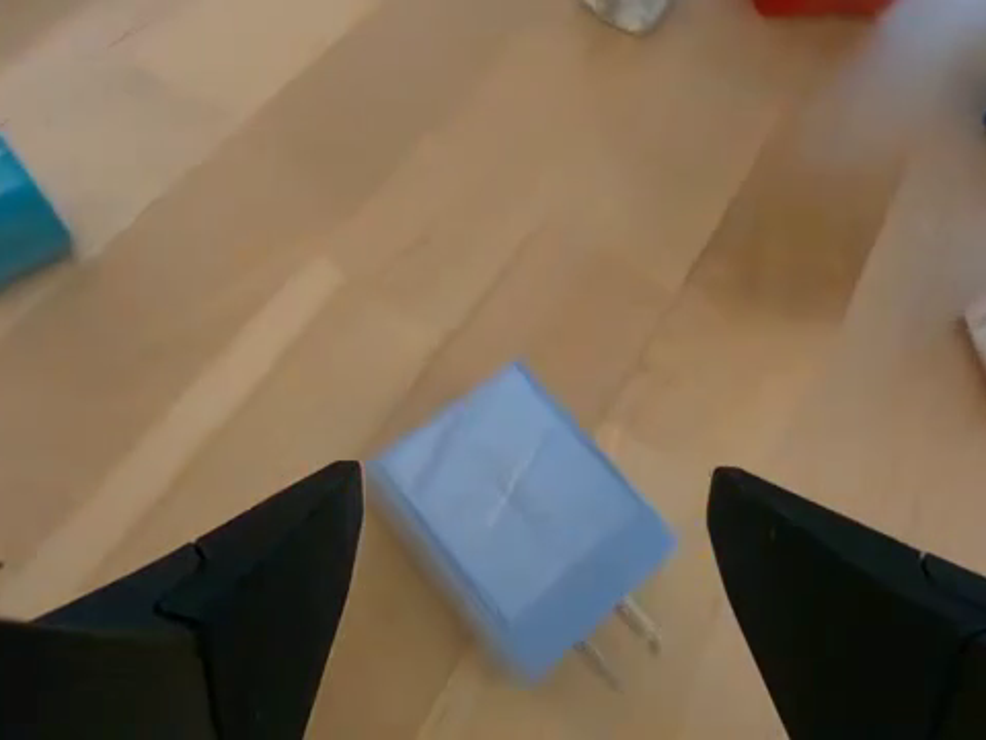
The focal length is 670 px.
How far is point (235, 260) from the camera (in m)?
0.19
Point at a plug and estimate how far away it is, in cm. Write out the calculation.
Position in the image: (522, 512)
Opposite edges: (440, 412), (604, 620)
Size in the image = sqrt((604 - 440)^2 + (620 - 412)^2) = 265 px
Physical size ≈ 5.4 cm
Distance from the camera = focal length * physical size / size in the image = 670 * 5.4 / 265 = 13.7 cm
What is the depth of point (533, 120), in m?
0.22
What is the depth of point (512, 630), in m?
0.13
